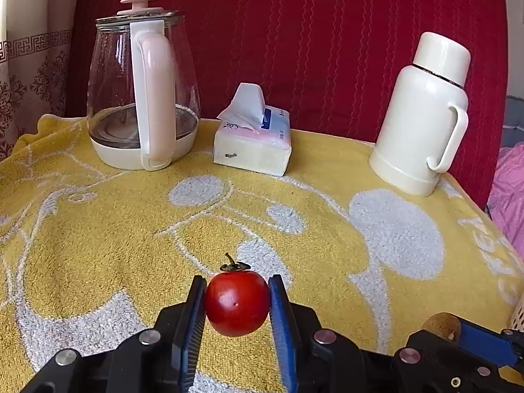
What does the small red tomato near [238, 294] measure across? 2.7 centimeters
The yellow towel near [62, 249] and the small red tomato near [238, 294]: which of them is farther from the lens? the yellow towel
